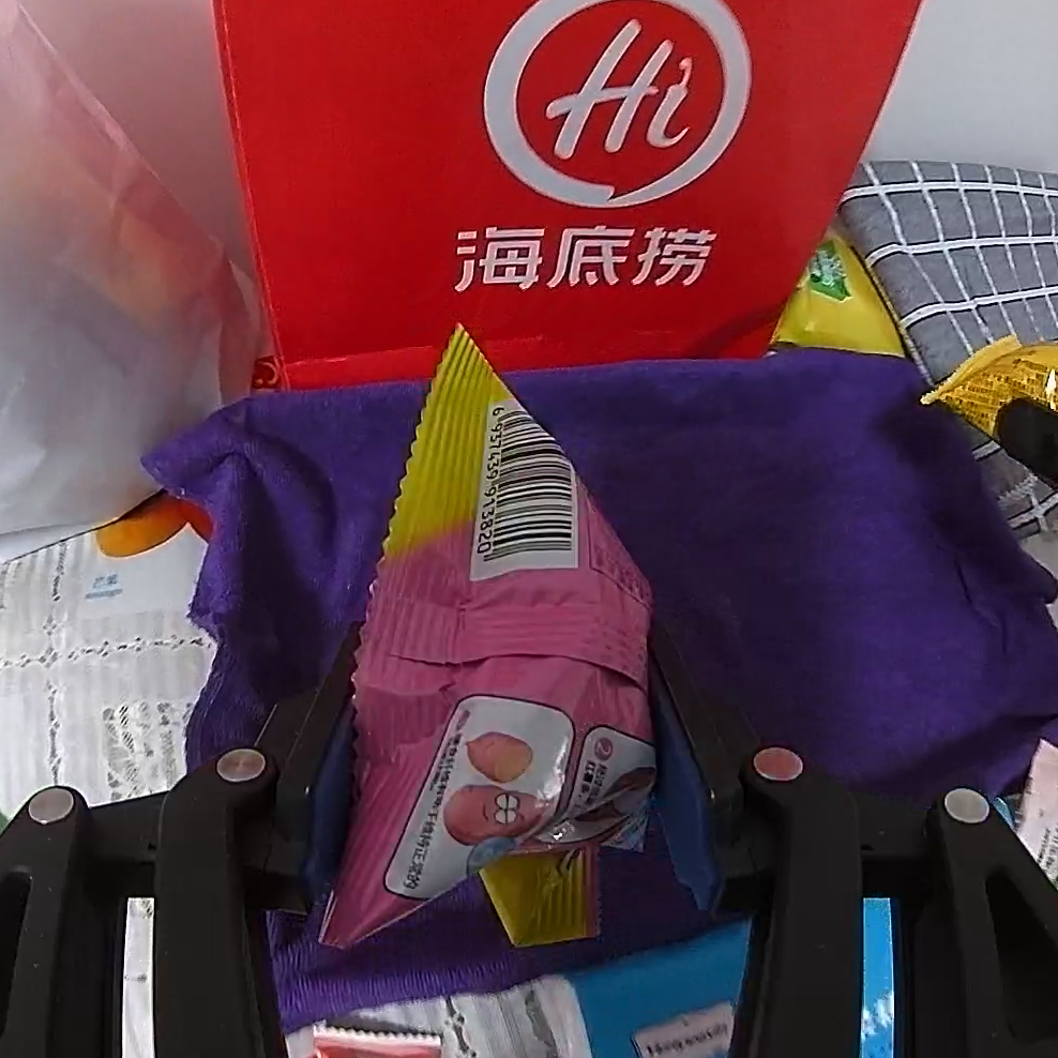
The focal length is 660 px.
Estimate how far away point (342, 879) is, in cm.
7.2
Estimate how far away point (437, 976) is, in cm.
13.5
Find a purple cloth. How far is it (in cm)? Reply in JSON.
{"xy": [825, 547], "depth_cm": 26.4}
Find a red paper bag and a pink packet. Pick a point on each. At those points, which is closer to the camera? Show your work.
Red paper bag: pixel (569, 11), depth ~ 14.3 cm
Pink packet: pixel (503, 648), depth ~ 8.9 cm
Comparison: 8.9 < 14.3
Answer: pink packet
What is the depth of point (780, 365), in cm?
28.5
